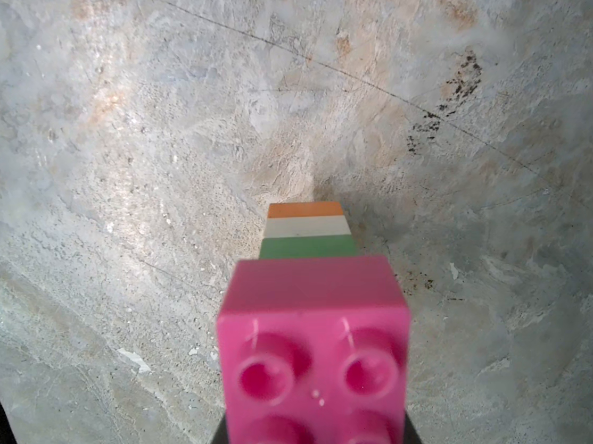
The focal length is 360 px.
Find the gripper-frame vertical offset from the pointing axis to the pink brick near (x=315, y=360).
(1) 4.1 centimetres down (2) 4.1 centimetres up
Answer:
(2)
